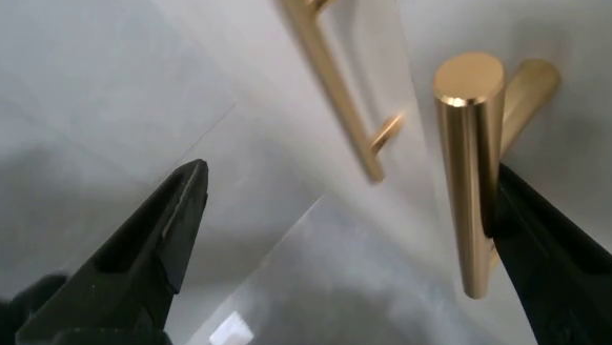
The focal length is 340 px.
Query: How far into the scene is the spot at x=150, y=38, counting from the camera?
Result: I'd estimate 51.7 cm.
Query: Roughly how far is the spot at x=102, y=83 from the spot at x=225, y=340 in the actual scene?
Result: Straight line: 72.6 cm.
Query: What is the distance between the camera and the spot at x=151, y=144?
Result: Around 61.5 cm.
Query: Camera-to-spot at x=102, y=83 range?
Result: About 51.4 cm from the camera.
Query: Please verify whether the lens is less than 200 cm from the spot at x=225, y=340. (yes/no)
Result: Yes
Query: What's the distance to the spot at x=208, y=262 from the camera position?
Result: Estimated at 85.5 cm.
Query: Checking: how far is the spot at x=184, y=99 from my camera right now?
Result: I'd say 60.9 cm.
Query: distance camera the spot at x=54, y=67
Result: The camera is 46.8 cm from the spot at x=54, y=67.
